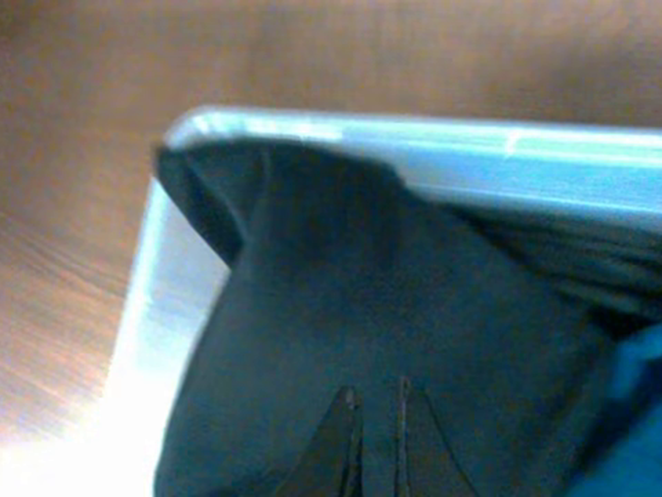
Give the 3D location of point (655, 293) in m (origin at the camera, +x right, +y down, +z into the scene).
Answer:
(0.165, 0.023, 0.215)

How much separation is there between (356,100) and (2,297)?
419mm

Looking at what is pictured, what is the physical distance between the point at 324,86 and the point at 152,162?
17.6 centimetres

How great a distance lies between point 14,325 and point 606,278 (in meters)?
0.522

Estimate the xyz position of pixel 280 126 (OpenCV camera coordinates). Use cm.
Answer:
(-2.0, -5.0, 18.6)

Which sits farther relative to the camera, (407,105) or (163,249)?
(407,105)

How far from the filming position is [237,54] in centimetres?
37.9

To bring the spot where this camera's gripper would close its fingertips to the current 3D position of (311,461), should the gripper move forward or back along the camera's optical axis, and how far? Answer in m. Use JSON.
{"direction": "back", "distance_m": 0.031}

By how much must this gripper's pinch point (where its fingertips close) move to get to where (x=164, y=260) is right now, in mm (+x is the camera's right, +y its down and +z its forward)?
(-83, -29, 120)

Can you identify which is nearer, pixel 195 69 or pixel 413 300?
pixel 413 300

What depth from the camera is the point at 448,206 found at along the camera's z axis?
240 mm

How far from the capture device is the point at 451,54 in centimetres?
29.4

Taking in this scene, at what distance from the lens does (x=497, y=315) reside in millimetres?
229

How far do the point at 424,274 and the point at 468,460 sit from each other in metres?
0.094

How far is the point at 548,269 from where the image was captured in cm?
23.4

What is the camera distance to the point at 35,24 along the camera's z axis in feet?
1.709

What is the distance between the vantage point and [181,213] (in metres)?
0.214

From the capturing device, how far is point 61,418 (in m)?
0.417

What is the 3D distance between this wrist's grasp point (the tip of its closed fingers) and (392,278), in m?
0.140

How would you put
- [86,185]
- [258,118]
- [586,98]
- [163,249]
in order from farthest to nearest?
1. [86,185]
2. [586,98]
3. [163,249]
4. [258,118]

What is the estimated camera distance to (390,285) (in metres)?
0.231

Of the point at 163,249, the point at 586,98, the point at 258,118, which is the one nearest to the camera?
the point at 258,118

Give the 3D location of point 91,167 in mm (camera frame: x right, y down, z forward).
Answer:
(-229, -78, 443)

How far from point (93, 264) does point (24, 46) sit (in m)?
0.293

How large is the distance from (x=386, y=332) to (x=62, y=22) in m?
0.505

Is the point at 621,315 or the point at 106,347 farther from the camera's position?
the point at 106,347

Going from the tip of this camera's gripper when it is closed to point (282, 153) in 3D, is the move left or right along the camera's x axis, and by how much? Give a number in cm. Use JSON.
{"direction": "left", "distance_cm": 2.7}
